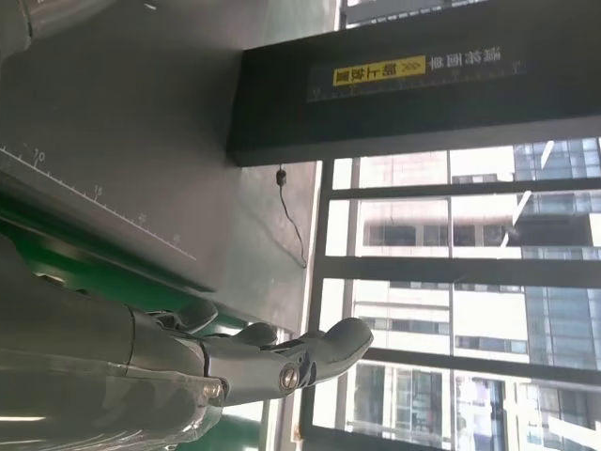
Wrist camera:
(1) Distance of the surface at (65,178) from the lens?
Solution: approximately 9.4 inches
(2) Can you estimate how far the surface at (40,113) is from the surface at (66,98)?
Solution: approximately 0.9 inches
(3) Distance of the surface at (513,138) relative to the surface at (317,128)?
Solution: approximately 6.9 inches
